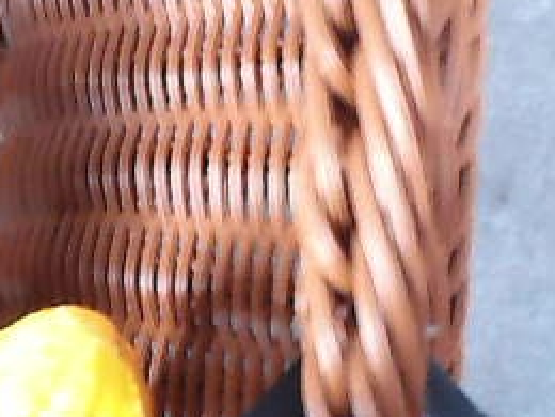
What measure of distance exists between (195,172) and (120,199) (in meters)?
0.03

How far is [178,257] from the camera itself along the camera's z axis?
20.4 cm

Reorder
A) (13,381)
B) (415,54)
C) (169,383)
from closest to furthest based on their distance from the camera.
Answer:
(415,54)
(13,381)
(169,383)

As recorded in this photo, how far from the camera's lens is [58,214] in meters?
0.24

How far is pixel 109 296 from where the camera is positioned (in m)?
0.22

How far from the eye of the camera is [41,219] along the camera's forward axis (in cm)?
24.3

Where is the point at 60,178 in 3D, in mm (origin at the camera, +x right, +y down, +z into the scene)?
(-52, -7, 239)

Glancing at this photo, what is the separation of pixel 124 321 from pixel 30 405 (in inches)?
1.55

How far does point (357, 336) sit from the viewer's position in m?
0.10

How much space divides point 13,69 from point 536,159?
152 mm

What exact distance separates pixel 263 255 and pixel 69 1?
9.6 centimetres

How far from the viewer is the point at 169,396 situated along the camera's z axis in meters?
0.20

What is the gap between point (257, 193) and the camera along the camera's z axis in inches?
7.51

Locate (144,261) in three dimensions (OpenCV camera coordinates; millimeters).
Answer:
(-28, 11, 211)

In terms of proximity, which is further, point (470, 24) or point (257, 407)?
point (470, 24)

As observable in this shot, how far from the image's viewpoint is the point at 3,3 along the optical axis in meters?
0.26

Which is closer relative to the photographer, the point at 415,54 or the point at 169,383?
the point at 415,54

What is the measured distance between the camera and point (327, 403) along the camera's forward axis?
0.10 m

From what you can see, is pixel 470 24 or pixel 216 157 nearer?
pixel 470 24

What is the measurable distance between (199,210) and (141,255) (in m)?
0.02

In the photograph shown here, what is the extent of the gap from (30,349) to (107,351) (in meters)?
0.01

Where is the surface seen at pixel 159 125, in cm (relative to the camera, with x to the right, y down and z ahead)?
(-2.6, -1.8, 21.5)

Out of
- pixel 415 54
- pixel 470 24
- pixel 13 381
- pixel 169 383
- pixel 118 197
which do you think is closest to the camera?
pixel 415 54
